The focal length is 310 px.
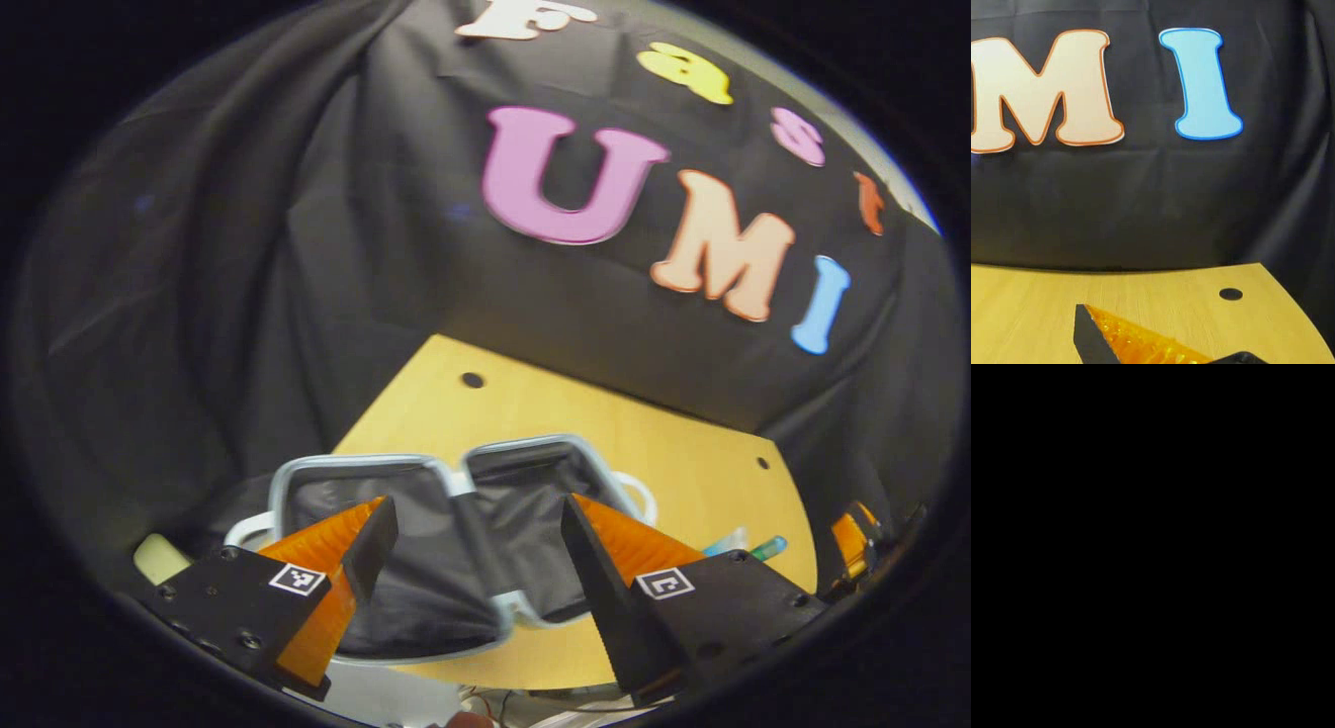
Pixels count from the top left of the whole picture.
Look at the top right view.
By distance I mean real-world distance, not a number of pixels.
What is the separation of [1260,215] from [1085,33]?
0.689m

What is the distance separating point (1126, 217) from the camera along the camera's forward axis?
726 mm

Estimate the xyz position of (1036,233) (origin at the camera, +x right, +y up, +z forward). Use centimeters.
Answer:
(-27.9, -14.5, 69.5)

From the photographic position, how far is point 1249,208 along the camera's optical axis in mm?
792

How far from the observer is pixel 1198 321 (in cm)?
58.1

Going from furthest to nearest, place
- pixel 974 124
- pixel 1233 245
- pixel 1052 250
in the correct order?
pixel 1233 245 → pixel 1052 250 → pixel 974 124

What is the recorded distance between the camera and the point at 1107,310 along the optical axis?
1.958ft

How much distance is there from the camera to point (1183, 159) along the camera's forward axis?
72.9 centimetres

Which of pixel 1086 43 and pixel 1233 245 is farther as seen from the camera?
pixel 1233 245

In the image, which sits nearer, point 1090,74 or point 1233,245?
point 1090,74

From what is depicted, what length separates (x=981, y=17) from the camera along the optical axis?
0.615 metres

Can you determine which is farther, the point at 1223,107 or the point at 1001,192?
the point at 1223,107

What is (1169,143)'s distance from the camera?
0.719 meters

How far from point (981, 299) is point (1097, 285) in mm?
273

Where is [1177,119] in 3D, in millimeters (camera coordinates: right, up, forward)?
(67, 162, 720)

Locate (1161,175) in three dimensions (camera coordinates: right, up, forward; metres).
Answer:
(0.021, 0.017, 0.724)

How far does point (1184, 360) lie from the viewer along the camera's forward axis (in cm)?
10.5

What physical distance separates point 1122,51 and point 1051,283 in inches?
26.07

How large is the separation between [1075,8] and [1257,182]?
689 millimetres

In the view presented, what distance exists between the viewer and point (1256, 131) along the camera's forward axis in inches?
30.00

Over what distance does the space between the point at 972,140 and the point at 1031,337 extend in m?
0.523

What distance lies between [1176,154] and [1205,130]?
9.9 cm

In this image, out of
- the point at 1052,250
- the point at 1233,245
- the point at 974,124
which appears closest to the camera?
the point at 974,124
